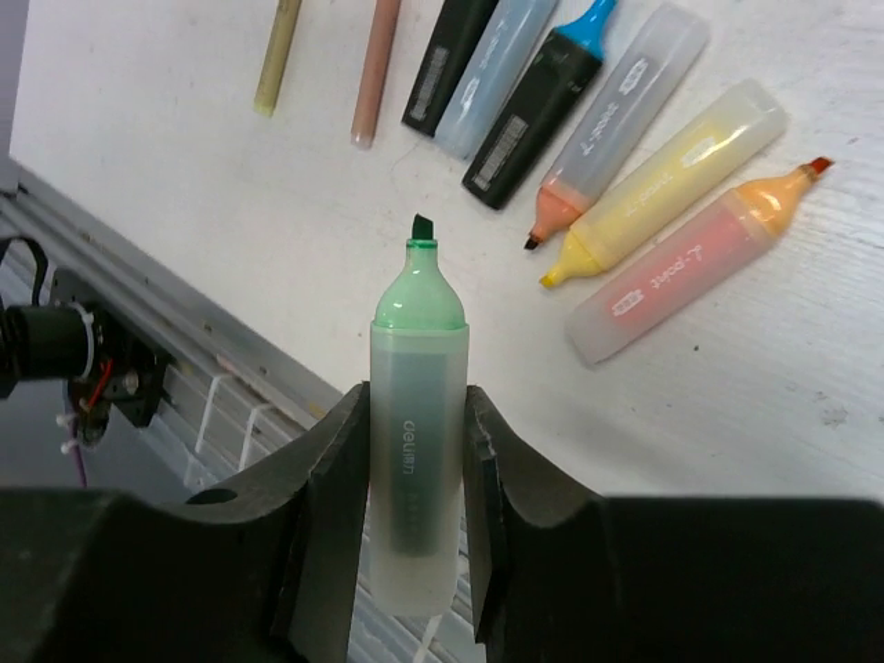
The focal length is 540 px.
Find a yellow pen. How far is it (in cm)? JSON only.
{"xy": [747, 118], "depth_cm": 18.5}
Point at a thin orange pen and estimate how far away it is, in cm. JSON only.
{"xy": [376, 61], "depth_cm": 27.8}
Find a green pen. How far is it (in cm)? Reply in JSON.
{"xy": [419, 328], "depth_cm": 12.5}
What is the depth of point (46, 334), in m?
0.412
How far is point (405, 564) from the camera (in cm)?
13.6
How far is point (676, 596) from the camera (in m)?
0.031
